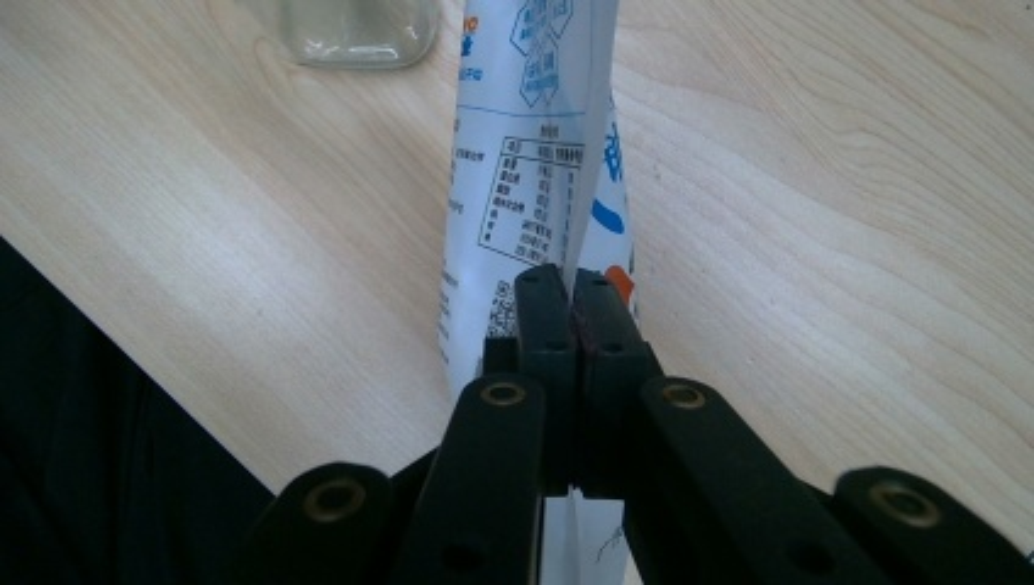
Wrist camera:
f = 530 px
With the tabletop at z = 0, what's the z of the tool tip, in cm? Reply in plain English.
I'd estimate 11.7cm.
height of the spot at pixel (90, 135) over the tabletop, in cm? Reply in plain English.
Its height is 0.0cm.
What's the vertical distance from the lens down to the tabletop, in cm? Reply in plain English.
The camera is at 23.0cm.
